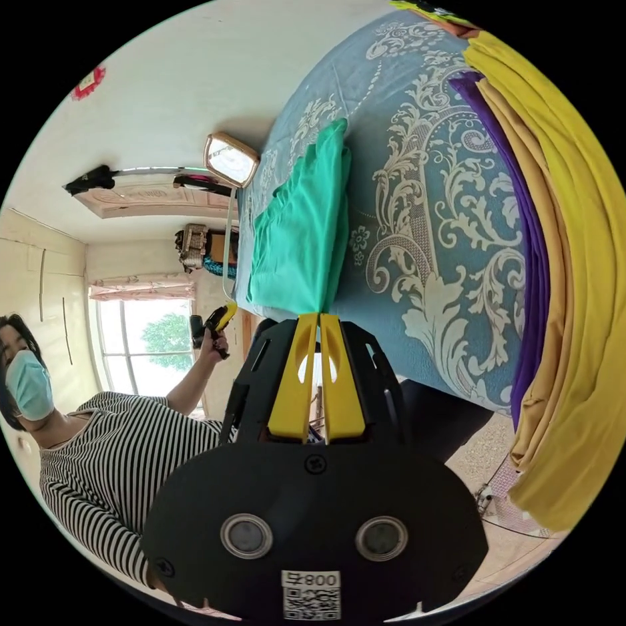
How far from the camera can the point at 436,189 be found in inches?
7.86

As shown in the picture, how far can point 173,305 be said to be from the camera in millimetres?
3833

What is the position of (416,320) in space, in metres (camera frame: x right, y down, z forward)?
(0.145, 0.009, 0.238)

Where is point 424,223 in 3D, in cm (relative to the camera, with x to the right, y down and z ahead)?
(15.9, -13.1, 22.4)

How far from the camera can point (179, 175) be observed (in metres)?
1.366

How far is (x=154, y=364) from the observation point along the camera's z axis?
148.92 inches

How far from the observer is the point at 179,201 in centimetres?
214.4

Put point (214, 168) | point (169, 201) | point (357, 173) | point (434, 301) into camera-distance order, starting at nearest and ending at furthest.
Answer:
point (434, 301), point (357, 173), point (214, 168), point (169, 201)

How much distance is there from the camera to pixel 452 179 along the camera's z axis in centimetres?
17.4

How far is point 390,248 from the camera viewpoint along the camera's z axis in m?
0.282

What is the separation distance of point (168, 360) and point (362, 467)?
18.387 feet

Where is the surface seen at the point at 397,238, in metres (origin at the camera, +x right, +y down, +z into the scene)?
(0.134, -0.120, 0.270)

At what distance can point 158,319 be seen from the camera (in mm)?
3696

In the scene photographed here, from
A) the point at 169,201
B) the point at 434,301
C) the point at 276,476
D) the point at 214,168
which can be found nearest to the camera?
the point at 276,476

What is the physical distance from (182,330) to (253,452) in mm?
5174

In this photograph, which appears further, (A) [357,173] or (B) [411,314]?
(A) [357,173]

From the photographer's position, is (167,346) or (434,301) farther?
(167,346)

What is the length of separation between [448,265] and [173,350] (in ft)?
17.890

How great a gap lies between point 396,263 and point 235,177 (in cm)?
190.5

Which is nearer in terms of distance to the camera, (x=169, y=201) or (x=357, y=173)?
(x=357, y=173)

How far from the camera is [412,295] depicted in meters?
0.246

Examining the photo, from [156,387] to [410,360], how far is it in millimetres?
6031

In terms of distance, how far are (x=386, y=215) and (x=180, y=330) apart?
5121 mm
